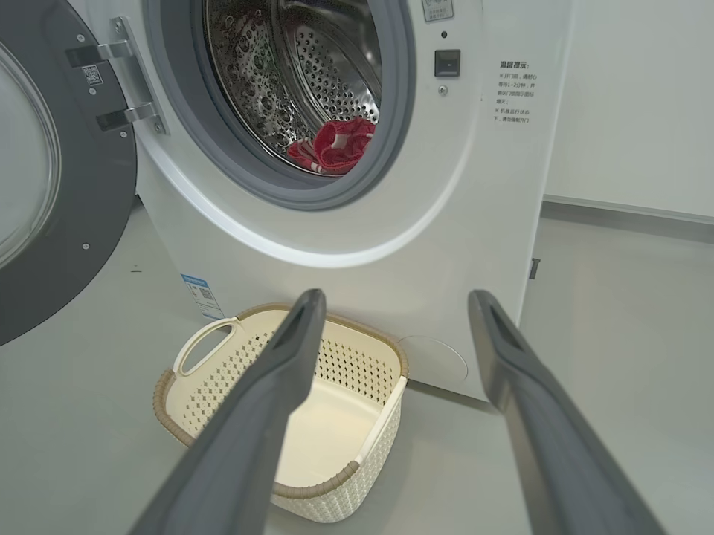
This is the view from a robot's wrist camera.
| z offset the white wall seen at (687, 97) from the red clothes seen at (338, 145) (cm) | 17.8 |
| depth at the spot at pixel (375, 383) (cm) | 50.1 |
| estimated depth of the spot at pixel (364, 330) (cm) | 47.0 |
| viewer distance to the spot at pixel (293, 492) (cm) | 33.7 |
| the white wall seen at (687, 97) distance from the spot at pixel (303, 220) (cm) | 75.1 |
| farthest of the spot at pixel (625, 435) and the spot at pixel (494, 120) | spot at pixel (625, 435) |
